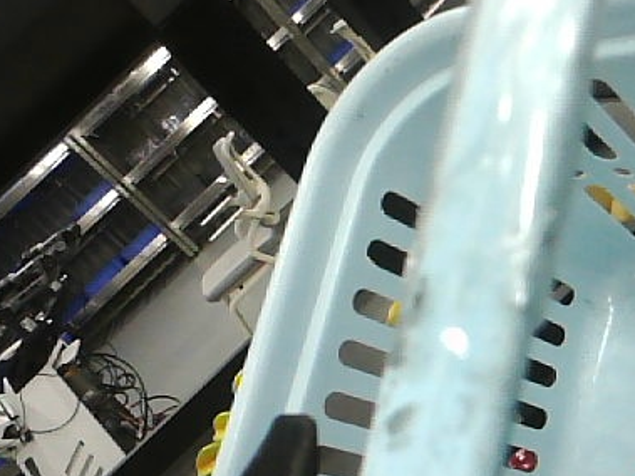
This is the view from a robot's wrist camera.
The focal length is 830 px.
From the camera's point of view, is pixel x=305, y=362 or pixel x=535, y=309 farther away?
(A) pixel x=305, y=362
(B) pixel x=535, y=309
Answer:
A
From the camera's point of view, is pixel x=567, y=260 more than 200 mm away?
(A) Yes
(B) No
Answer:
A
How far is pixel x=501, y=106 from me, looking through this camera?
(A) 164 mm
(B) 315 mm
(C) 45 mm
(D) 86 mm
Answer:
D
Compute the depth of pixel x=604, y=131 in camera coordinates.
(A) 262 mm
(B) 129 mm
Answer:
A
